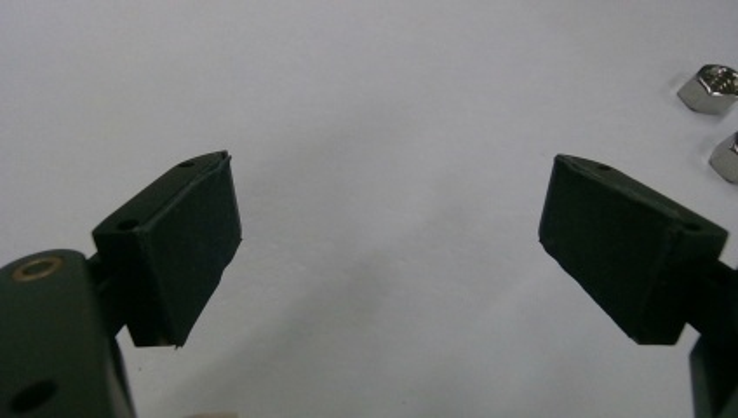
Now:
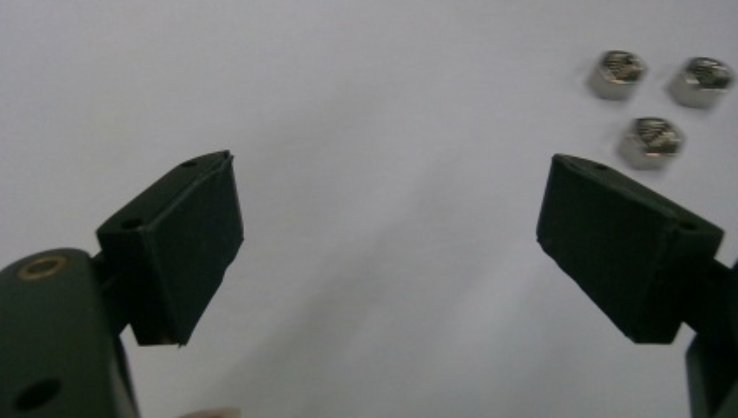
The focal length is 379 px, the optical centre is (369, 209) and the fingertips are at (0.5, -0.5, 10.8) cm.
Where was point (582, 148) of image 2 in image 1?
[664, 160]
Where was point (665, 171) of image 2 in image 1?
out of view
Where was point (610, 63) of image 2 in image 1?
[710, 76]
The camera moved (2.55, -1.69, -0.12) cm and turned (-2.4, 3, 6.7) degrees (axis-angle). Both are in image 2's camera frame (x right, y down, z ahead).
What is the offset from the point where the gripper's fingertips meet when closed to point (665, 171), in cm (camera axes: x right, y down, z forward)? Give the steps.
Same point in image 1: out of view, so can't triangulate
Estimated depth: about 17.1 cm
Right of the camera = (x - centre x) * depth / focal length = (665 - 369) * 17.1 / 379 = 13.4 cm
Down from the camera = (y - centre y) * depth / focal length = (171 - 209) * 17.1 / 379 = -1.7 cm
From the fingertips = (right, down, depth) - fingertips = (13.4, -1.7, 17.1) - (0.5, -0.5, 10.8) = (12.9, -1.2, 6.3) cm
Between the fingers? no
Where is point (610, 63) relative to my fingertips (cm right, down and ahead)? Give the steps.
Same point in image 1: (710, 76)
Lens distortion: small
With the camera's turn undone = (710, 76) rotated by (2.4, -3, -6.7) degrees = (663, 27)
Disparity in x = 663 - 610 = 53 px
Pixels from centre = 663 - 369 = 294 px
Depth = (focal length * move right - pixels from centre * move ahead) / disparity = (379 * 2.55 - 294 * (-0.12)) / 53 = (966.45 - (-35.28)) / 53 = 1001.73 / 53 = 18.9 cm
Right of the camera = (x - centre x) * depth / focal length = (610 - 369) * 18.9 / 379 = 12.0 cm
Down from the camera = (y - centre y) * depth / focal length = (63 - 209) * 18.9 / 379 = -7.3 cm
From the fingertips = (right, down, depth) - fingertips = (12.0, -7.3, 18.9) - (0.5, -0.5, 10.8) = (11.5, -6.8, 8.1) cm
Between the fingers? no
